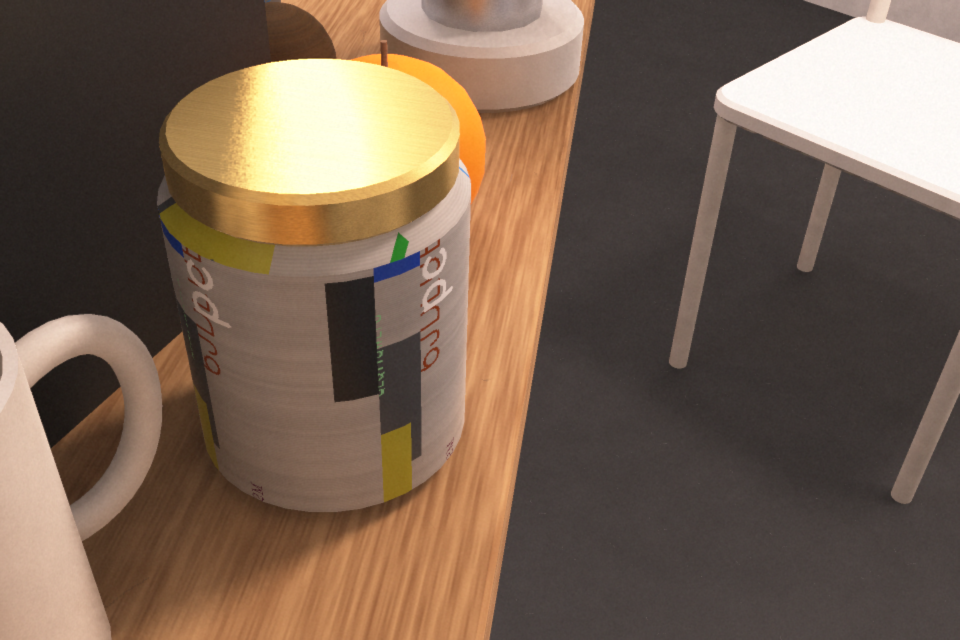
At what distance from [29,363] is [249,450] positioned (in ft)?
0.241

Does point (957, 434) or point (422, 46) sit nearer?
point (422, 46)

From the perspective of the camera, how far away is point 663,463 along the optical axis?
4.677ft

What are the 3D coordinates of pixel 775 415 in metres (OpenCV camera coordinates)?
(0.442, 0.143, 1.509)

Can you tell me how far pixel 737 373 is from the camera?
5.184 feet

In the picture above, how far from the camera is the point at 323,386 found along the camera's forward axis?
0.267 m

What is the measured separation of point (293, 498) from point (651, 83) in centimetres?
221.5

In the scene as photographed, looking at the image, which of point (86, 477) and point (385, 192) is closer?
point (385, 192)

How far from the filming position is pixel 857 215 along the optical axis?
195.1 cm

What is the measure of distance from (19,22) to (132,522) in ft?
0.472

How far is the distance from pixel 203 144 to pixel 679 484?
4.018 ft

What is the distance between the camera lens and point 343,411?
0.274 metres

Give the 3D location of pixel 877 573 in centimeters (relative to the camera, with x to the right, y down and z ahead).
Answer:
(50.7, 32.3, 128.8)

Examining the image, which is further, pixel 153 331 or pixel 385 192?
pixel 153 331

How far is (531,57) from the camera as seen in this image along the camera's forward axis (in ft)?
1.620

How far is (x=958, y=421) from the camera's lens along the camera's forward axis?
1511 mm

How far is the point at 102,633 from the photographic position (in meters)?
0.259

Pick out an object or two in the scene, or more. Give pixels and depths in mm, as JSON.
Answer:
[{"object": "jar", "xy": [320, 277], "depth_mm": 245}]
